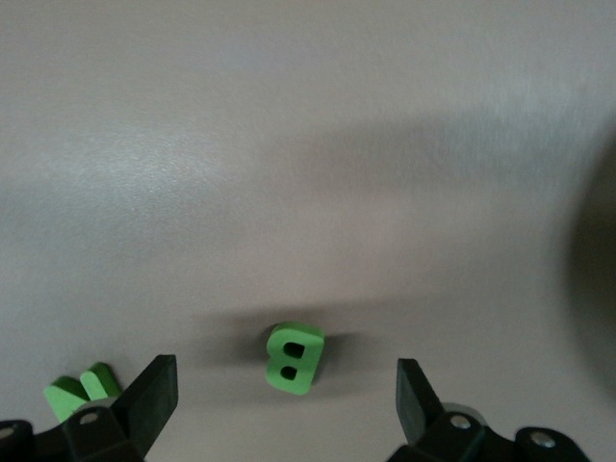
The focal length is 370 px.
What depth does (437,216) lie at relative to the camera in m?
0.165

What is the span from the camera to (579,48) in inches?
5.96

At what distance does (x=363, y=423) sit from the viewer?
0.609 ft

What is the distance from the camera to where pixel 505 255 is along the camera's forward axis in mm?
168

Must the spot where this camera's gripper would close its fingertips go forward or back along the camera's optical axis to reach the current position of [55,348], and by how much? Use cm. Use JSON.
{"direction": "forward", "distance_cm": 1.9}

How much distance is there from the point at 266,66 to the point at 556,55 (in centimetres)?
12.0

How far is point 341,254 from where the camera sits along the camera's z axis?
0.558 feet

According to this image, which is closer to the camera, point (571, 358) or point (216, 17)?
point (216, 17)

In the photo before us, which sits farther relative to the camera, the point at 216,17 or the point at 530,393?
the point at 530,393

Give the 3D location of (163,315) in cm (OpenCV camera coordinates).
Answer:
(-7.1, 3.8, 17.8)

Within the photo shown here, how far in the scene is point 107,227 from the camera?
0.171 metres

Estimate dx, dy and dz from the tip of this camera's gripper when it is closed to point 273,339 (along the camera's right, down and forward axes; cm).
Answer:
(-0.7, -1.4, 0.7)

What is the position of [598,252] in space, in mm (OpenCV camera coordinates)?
(129, 8, 166)

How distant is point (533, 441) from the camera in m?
0.095

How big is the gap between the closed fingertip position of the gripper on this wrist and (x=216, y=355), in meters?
0.040

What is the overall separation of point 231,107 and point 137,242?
0.075m

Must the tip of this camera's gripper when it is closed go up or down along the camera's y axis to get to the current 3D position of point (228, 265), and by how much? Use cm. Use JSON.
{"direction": "up", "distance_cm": 4.8}

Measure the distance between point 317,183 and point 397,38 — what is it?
0.068 meters

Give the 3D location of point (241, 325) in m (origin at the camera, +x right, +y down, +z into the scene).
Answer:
(-0.033, 0.043, 0.178)

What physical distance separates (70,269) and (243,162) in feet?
0.323

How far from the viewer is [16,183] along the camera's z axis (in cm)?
16.9

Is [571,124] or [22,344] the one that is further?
[22,344]

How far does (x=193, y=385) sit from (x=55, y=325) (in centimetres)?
7.4

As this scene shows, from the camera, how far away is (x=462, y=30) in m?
0.151

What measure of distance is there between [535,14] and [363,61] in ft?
0.233
